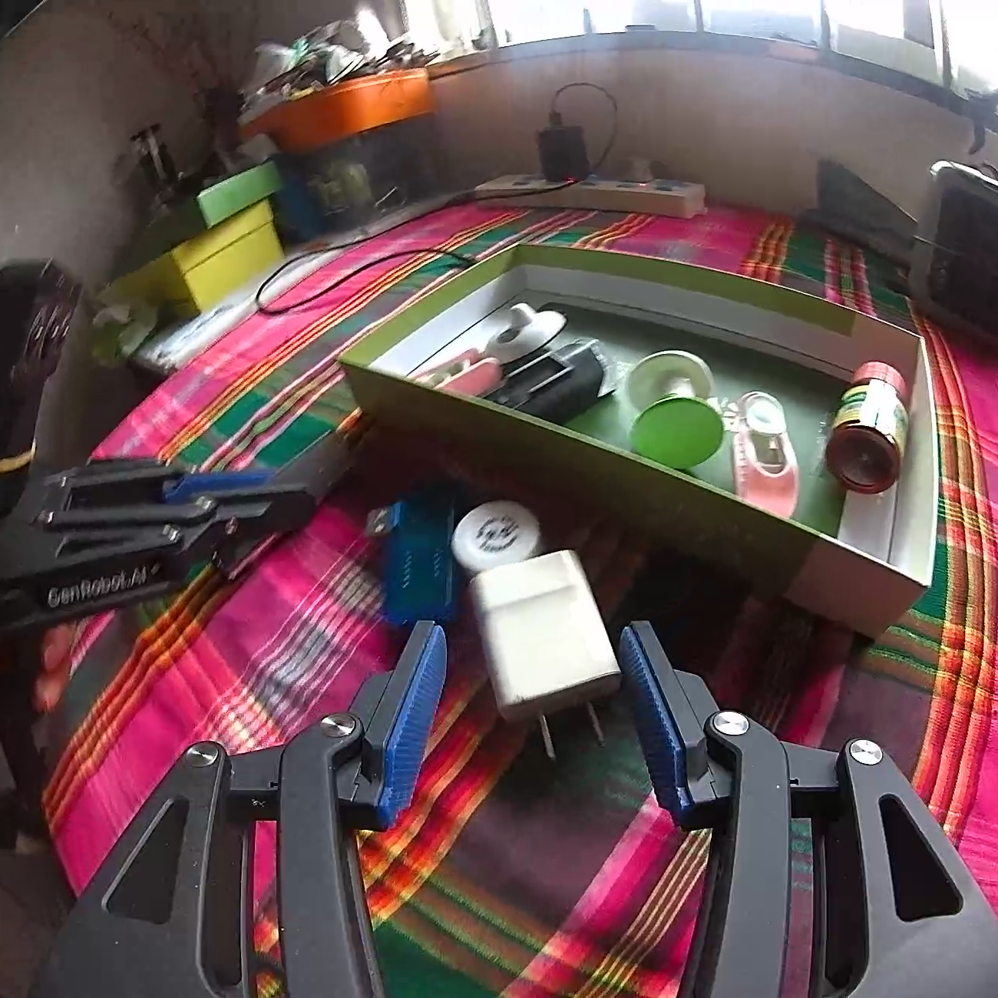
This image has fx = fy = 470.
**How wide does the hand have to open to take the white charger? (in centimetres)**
3.2cm

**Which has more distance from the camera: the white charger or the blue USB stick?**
the blue USB stick

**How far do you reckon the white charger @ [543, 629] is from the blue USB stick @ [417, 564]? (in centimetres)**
4.9cm

